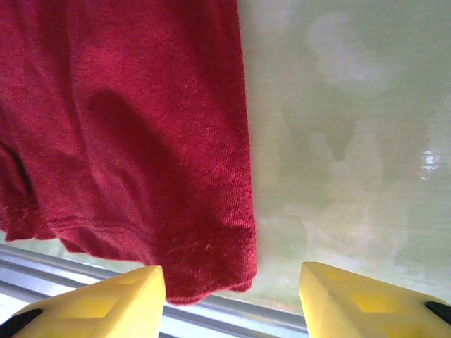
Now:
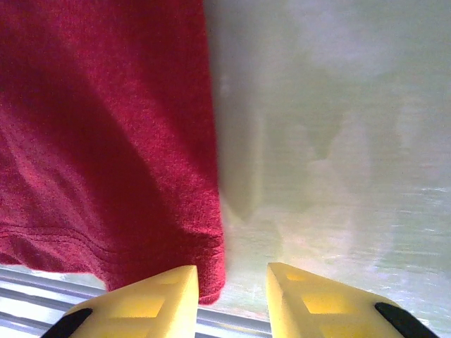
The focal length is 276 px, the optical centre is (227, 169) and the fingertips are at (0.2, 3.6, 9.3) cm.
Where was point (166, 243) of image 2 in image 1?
[206, 233]
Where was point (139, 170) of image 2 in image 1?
[187, 171]
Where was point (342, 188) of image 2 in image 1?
[359, 187]
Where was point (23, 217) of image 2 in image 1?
[90, 212]
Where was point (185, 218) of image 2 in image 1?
[223, 212]
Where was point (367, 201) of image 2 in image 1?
[381, 199]
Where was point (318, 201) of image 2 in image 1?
[338, 198]
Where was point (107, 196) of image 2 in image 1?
[161, 191]
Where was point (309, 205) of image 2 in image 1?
[330, 202]
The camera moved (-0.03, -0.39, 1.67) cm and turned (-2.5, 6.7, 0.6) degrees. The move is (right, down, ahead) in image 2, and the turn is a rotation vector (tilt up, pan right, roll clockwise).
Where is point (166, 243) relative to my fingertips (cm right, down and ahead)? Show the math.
In image 1: (206, 233)
Lens distortion: small
With the camera's turn undone = (206, 233) rotated by (2.5, -6.7, -0.6) degrees = (174, 222)
Shift in y = 222 - 243 = -21 px
Pixels from centre = 222 - 169 = 53 px
Depth = (focal length × move down - pixels from centre × move ahead) / shift = (276 × (-0.39) - 53 × 1.67) / (-21) = (-107.64 - 88.51) / (-21) = -196.15 / (-21) = 9.3 cm
Right of the camera = (x - centre x) × depth / focal length = (166 - 227) × 9.3 / 276 = -2.1 cm
Down from the camera = (y - centre y) × depth / focal length = (243 - 169) × 9.3 / 276 = 2.5 cm
From the fingertips = (right, down, depth) - fingertips = (-2.1, 2.5, 9.3) - (0.2, 3.6, 9.3) = (-2.3, -1.1, 0.0) cm
If I closed now, would that point be between the fingertips? maybe
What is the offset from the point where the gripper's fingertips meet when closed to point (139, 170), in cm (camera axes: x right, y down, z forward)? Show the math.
In image 1: (187, 171)
Lens distortion: small
With the camera's turn undone = (187, 171) rotated by (2.5, -6.7, -0.6) degrees = (153, 159)
Shift in x = 153 - 139 = 14 px
Pixels from centre = 153 - 227 = -74 px
Depth = (focal length × move right - pixels from centre × move ahead) / shift = (276 × (-0.03) - (-74) × 1.67) / 14 = (-8.28 - (-123.58)) / 14 = 115.3 / 14 = 8.2 cm
Right of the camera = (x - centre x) × depth / focal length = (139 - 227) × 8.2 / 276 = -2.6 cm
Down from the camera = (y - centre y) × depth / focal length = (170 - 169) × 8.2 / 276 = 0.0 cm
From the fingertips = (right, down, depth) - fingertips = (-2.6, 0.0, 8.2) - (0.2, 3.6, 9.3) = (-2.8, -3.6, -1.1) cm
If I closed now, would that point be between the fingertips? no
